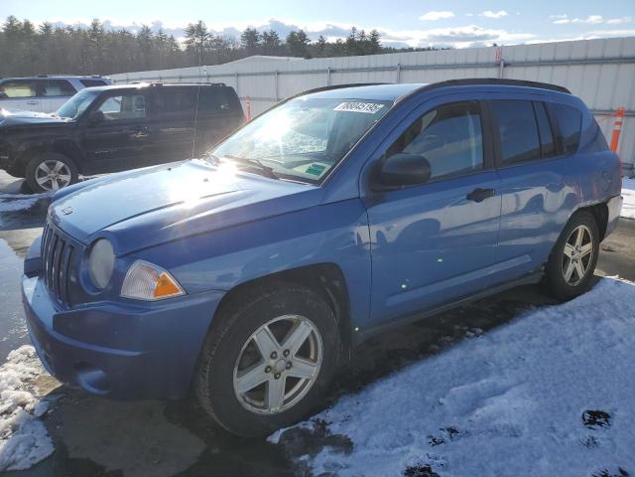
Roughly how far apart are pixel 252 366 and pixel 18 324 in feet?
8.09

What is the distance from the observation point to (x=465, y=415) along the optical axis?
272 cm

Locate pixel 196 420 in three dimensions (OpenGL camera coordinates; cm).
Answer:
(-67, -101, -279)

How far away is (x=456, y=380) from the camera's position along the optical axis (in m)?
3.07

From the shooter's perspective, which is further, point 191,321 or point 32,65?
point 32,65

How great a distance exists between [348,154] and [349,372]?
1.38 m

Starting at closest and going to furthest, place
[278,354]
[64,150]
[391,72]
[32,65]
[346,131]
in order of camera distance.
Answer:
[278,354] < [346,131] < [64,150] < [391,72] < [32,65]

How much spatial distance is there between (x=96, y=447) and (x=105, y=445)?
0.14 ft

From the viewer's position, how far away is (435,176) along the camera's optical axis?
312 centimetres

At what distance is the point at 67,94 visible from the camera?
15.3 m

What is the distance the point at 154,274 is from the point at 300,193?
86 centimetres

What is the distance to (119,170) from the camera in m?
8.88

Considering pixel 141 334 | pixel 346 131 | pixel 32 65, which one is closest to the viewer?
pixel 141 334

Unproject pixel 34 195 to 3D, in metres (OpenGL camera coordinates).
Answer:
(-4.84, 0.74, -8.64)

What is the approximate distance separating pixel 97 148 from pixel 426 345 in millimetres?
7222

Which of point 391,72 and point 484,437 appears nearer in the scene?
point 484,437

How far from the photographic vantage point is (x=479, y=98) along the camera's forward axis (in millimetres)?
3438

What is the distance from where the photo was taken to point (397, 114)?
2994 mm

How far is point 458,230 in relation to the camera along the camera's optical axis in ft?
10.4

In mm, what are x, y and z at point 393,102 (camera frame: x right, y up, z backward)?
(466, 832, -3104)

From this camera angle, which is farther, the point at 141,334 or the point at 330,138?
the point at 330,138

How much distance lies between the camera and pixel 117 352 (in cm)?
221

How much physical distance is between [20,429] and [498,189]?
3158 mm
